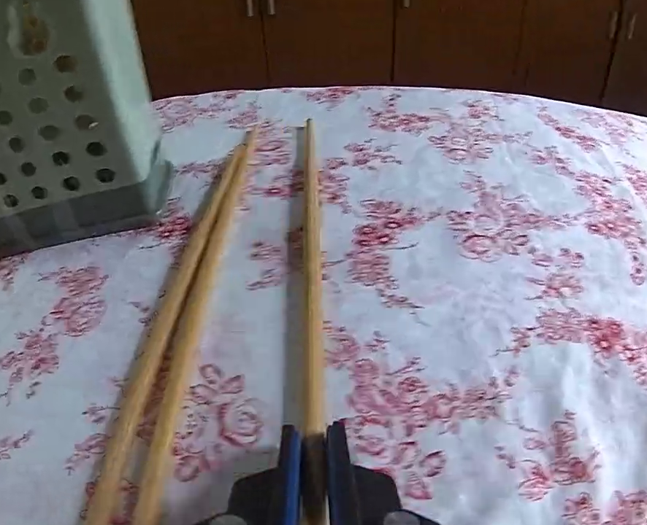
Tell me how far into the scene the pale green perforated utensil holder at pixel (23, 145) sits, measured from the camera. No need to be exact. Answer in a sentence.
The camera is 16cm from the pale green perforated utensil holder at pixel (23, 145).
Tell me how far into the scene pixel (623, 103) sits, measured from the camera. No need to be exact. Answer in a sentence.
The camera is 135cm from pixel (623, 103).
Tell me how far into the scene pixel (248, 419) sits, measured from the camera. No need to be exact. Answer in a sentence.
The camera is 13cm from pixel (248, 419).
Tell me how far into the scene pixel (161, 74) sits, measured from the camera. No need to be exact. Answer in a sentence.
The camera is 122cm from pixel (161, 74).
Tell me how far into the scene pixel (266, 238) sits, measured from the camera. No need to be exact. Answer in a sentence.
The camera is 19cm from pixel (266, 238).
